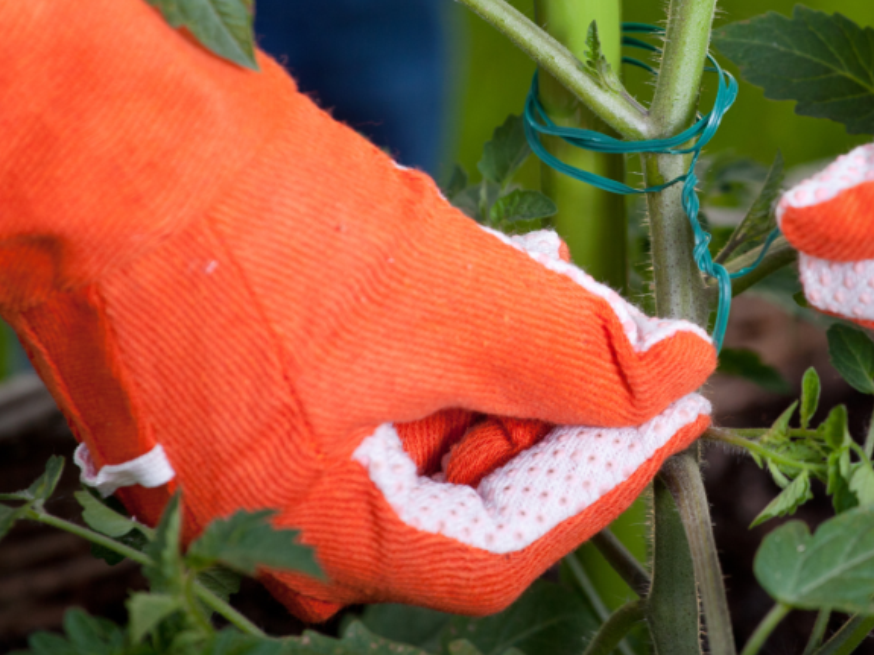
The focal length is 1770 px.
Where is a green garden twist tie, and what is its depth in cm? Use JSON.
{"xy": [652, 146], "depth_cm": 46.2}
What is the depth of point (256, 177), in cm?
40.5
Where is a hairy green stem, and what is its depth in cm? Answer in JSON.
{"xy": [497, 17], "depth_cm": 45.7}
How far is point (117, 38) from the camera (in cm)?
38.9
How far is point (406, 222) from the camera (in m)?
0.421
